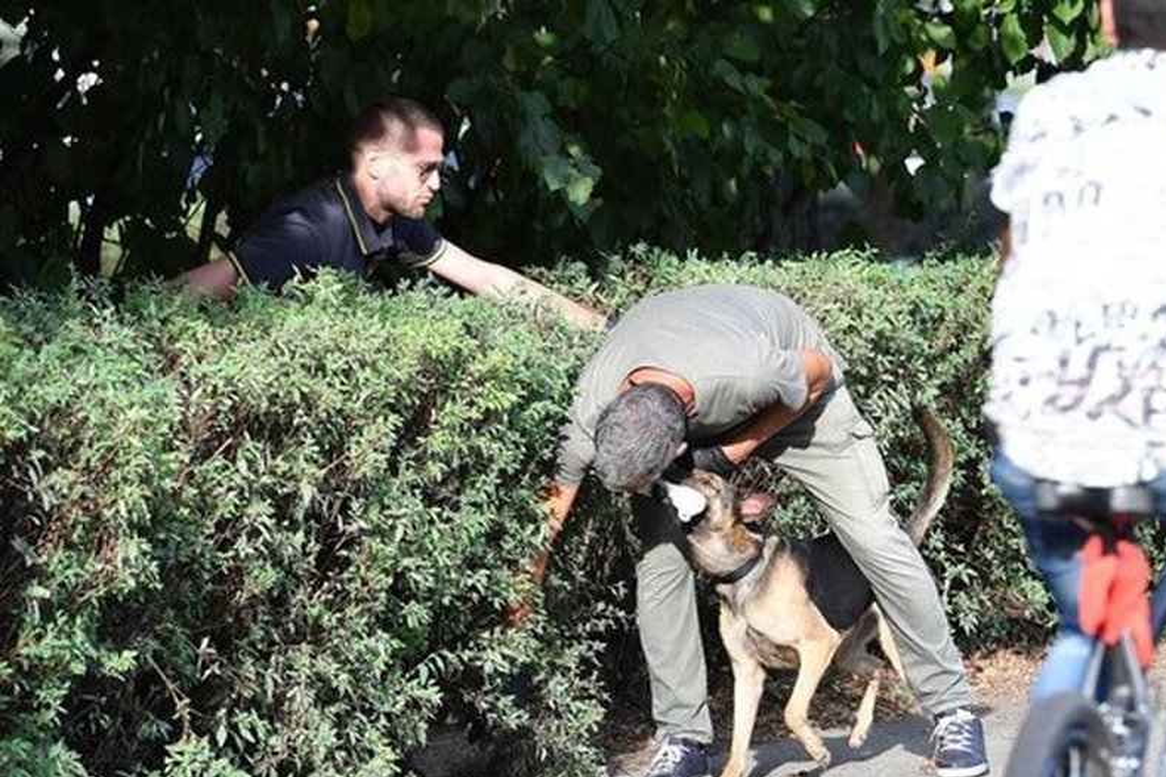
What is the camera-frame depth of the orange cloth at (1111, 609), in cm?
921.1
